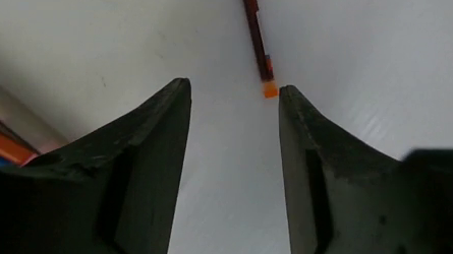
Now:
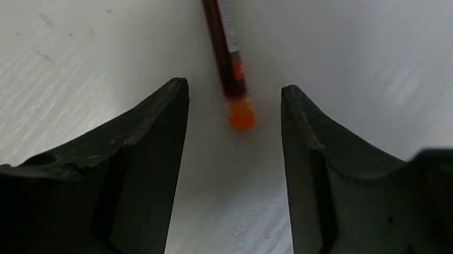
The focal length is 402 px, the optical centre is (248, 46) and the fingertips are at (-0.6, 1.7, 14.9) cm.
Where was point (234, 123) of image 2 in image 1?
[268, 95]
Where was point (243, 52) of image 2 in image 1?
[273, 55]
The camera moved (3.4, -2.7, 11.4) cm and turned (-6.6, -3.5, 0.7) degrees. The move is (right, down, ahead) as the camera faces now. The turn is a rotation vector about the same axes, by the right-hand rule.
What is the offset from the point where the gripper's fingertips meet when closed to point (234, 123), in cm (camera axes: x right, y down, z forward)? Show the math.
Same point in image 1: (268, 95)
Lens distortion: small
Without the rotation = (268, 95) rotated by (6.6, 3.5, -0.7) degrees = (293, 48)
Shift in y = 48 - 123 = -75 px
Pixels from centre = 48 - 46 = 2 px
Depth = (focal length · move down - pixels from centre · move ahead) / shift = (402 · (-2.7) - 2 · 11.4) / (-75) = (-1085.4 - 22.8) / (-75) = -1108.2 / (-75) = 14.8 cm
Right of the camera = (x - centre x) · depth / focal length = (234 - 248) · 14.8 / 402 = -0.5 cm
Down from the camera = (y - centre y) · depth / focal length = (123 - 46) · 14.8 / 402 = 2.8 cm
Offset = (right, down, depth) - fingertips = (-0.5, 2.8, 14.8) - (-0.6, 1.7, 14.9) = (0.1, 1.1, -0.1) cm
Would closing now pinch that exact spot? yes
